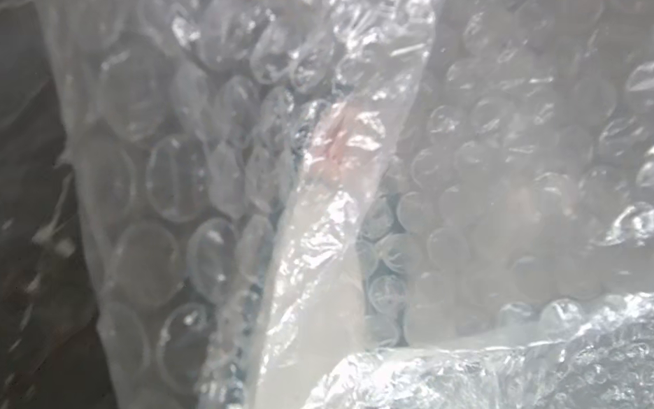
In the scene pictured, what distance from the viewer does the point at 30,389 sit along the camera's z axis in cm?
8.3

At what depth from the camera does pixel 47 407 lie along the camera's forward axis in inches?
3.43

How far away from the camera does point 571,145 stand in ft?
0.40

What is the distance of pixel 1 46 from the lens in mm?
71

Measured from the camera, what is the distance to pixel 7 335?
7.8 centimetres

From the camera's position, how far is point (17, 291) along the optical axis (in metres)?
0.08

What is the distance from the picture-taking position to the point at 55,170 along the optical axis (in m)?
0.08

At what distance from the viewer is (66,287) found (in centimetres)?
8.8

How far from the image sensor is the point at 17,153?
76 mm
